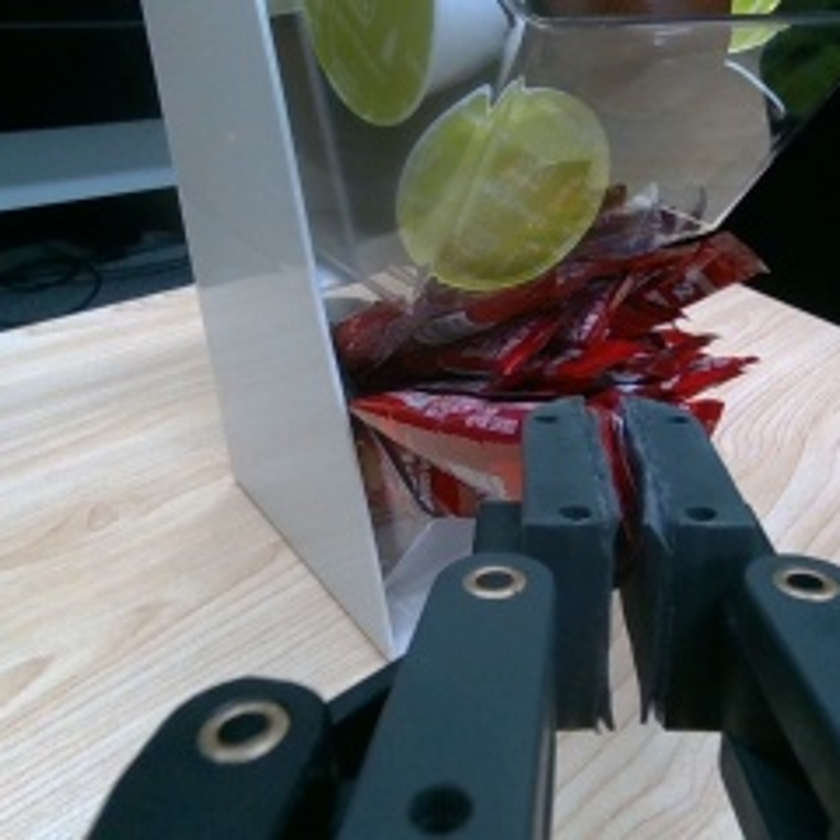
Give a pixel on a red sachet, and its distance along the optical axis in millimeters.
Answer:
442,428, 167 mm
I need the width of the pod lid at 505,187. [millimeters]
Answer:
Around 51 mm across.
